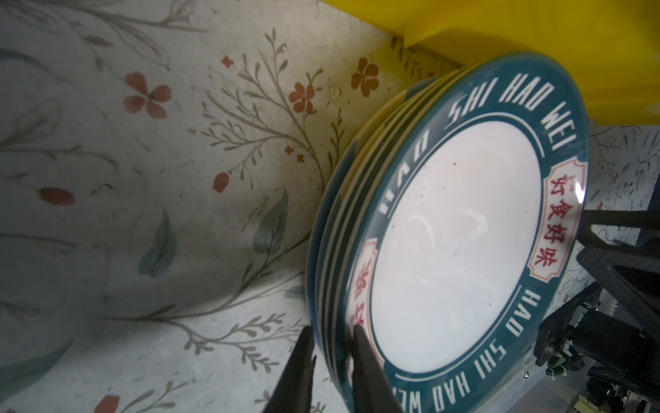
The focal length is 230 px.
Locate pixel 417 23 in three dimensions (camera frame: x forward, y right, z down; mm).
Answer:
(101, 38, -74)

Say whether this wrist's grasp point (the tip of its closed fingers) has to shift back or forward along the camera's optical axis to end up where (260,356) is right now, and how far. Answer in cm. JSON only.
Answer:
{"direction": "forward", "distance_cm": 3.2}

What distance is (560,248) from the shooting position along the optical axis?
172 millimetres

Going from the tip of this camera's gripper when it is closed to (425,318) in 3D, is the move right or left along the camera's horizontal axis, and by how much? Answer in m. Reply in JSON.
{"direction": "right", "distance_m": 0.058}

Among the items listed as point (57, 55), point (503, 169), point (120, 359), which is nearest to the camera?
point (57, 55)

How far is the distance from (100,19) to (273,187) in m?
0.074

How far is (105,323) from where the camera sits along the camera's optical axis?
0.091m

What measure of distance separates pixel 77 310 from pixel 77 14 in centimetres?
9.3

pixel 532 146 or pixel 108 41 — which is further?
pixel 532 146

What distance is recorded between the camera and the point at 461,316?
0.158 metres

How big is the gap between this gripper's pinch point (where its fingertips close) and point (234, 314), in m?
0.050

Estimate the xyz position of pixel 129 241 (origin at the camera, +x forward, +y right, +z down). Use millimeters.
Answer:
(88, -77, 12)

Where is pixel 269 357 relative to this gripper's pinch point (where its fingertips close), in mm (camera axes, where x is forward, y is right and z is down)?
(35, -33, 28)

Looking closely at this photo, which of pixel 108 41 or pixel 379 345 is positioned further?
pixel 379 345

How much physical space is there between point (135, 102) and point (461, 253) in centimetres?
17.2

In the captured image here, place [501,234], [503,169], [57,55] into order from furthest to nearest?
1. [501,234]
2. [503,169]
3. [57,55]

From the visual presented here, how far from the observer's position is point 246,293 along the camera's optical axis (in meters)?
0.114

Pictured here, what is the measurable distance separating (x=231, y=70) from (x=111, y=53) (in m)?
0.036

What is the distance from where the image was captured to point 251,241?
0.360ft

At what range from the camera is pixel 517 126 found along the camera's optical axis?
0.127m

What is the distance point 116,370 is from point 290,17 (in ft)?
0.507

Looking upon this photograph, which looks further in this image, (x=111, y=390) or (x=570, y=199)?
(x=570, y=199)

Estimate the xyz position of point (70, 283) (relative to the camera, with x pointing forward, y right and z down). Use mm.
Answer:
(83, -93, 26)

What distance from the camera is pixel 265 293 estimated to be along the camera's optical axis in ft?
0.391

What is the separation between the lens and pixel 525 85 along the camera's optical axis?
4.24 inches

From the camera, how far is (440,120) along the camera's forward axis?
8.6 centimetres
